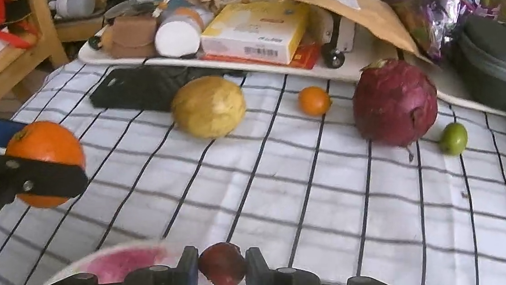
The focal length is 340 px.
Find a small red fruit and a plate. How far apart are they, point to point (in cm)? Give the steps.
Small red fruit: pixel (223, 265), depth ≈ 13.5 cm
Plate: pixel (117, 261), depth ≈ 20.5 cm
Offset in the image plane ≈ 6.9 cm
Depth offset = 20.5 - 13.5 = 7.0 cm
Total distance = √(offset in the image plane² + depth offset²) = √(6.9² + 7.0²) = 9.8 cm
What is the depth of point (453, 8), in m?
0.284
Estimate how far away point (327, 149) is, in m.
0.284
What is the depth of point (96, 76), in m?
0.413
